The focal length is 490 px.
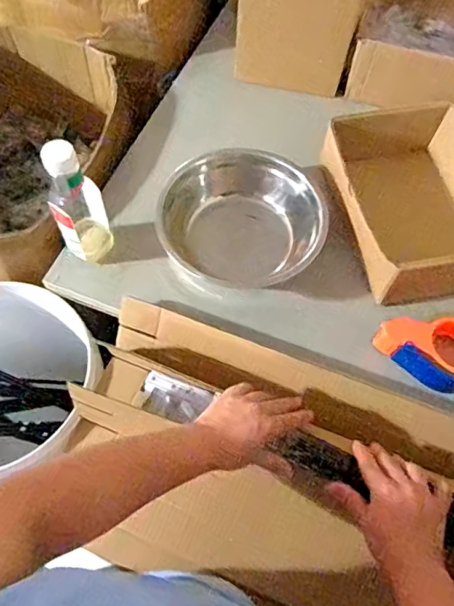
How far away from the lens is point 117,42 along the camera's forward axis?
36.46 inches

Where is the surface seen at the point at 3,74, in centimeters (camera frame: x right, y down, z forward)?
(-46.2, -47.2, 99.8)

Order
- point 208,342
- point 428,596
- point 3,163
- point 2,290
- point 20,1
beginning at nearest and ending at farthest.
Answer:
point 428,596, point 208,342, point 2,290, point 20,1, point 3,163

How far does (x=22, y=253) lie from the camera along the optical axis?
2.473 ft

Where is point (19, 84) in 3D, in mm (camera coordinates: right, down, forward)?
(-436, -460, 1017)

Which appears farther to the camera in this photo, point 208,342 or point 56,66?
point 56,66

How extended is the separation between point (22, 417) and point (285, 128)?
2.348 feet

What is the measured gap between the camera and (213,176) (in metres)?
0.760

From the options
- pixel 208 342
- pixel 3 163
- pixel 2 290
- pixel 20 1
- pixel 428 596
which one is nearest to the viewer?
pixel 428 596

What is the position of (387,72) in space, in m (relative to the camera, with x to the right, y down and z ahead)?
(0.297, -0.427, 0.901)

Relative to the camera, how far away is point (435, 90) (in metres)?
0.899

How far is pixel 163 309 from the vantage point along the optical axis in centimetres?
70.7

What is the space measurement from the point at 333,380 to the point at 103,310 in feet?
1.153

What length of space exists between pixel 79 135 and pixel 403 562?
103.1cm

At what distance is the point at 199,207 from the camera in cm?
77.9

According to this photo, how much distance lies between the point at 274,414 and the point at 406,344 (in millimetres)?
226

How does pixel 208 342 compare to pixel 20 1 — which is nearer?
pixel 208 342

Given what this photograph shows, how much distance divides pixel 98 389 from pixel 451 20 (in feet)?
3.206

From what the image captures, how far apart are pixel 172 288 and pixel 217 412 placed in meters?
0.235

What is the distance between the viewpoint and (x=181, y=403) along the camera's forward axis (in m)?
0.677

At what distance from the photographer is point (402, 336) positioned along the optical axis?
2.187ft

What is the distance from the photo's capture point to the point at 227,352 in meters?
0.703

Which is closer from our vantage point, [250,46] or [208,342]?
[208,342]
